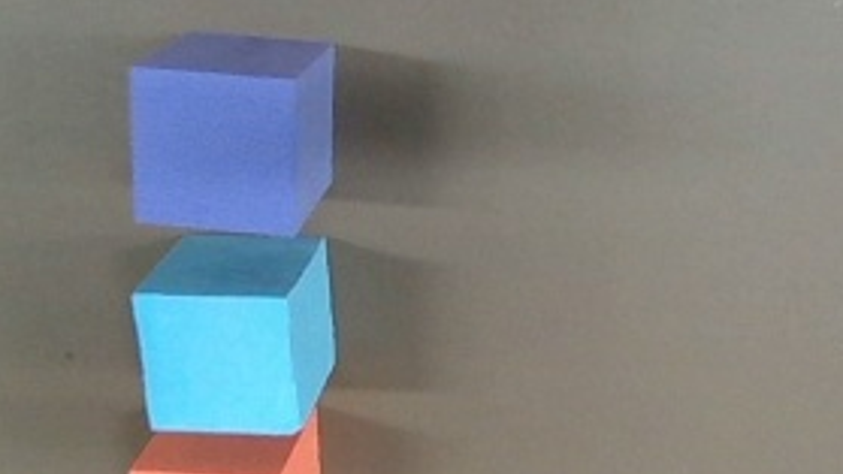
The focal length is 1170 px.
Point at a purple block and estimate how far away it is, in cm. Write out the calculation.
Location: (228, 107)
Edges: (228, 230), (233, 37)
Apparent size = sqrt((233 - 228)^2 + (230 - 37)^2) = 193 px
Real size ≈ 7.5 cm
Distance from the camera = focal length * real size / apparent size = 1170 * 7.5 / 193 = 45.5 cm
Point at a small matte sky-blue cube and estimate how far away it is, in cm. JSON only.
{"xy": [234, 309], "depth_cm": 44.3}
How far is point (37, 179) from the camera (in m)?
0.501
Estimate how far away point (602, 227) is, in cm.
48.4
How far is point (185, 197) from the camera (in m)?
0.431
